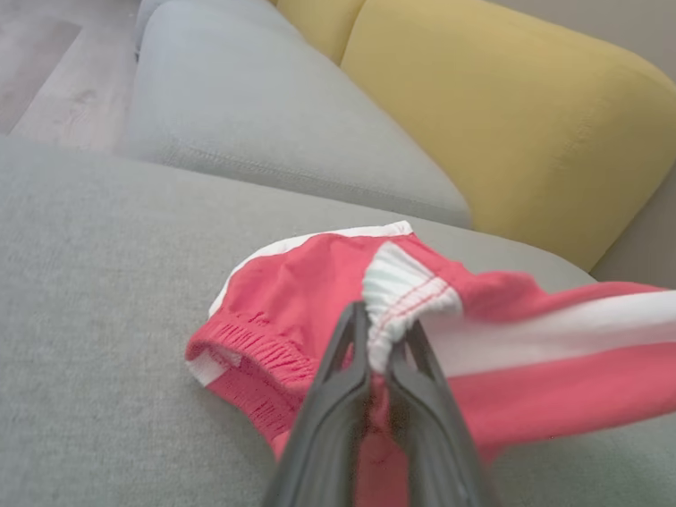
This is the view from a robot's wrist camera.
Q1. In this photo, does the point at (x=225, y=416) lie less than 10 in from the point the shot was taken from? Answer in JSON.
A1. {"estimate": true}

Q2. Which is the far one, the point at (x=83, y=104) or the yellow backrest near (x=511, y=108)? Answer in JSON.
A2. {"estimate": "point at (x=83, y=104)"}

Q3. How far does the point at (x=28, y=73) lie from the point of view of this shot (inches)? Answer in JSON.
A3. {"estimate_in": 55.0}

